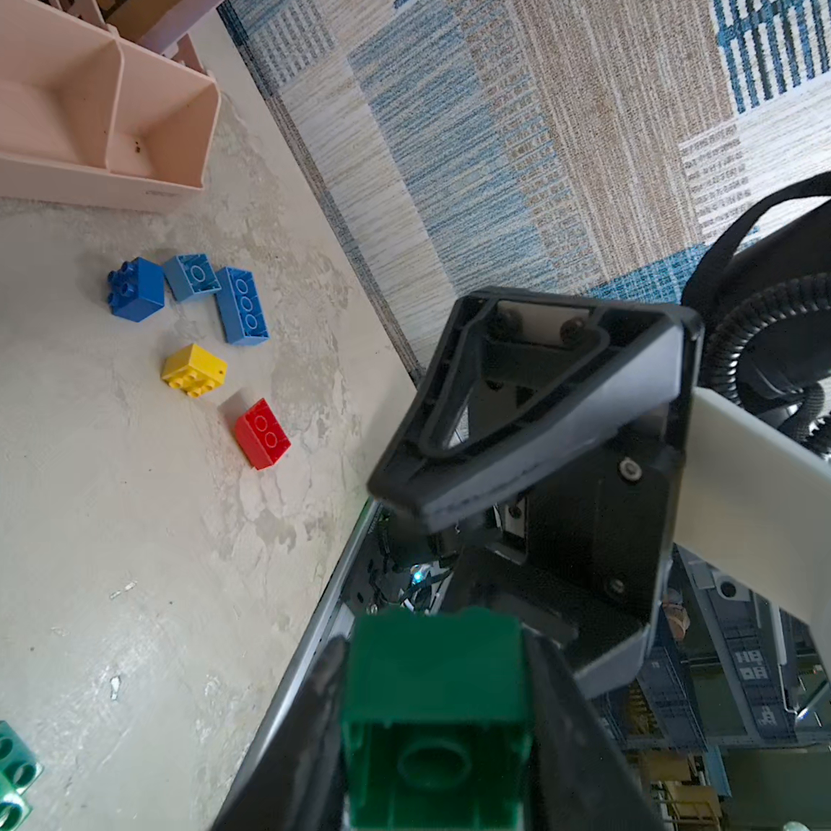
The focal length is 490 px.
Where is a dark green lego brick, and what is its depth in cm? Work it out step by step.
Pixel: (434, 706)
Edges: (341, 718), (531, 718)
Size in the image = 531 - 341 = 190 px
True size ≈ 2.7 cm
Distance = focal length · true size / size in the image = 490 · 2.7 / 190 = 7.0 cm
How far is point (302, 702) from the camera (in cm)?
7.6
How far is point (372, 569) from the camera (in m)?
0.51
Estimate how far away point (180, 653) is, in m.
0.32
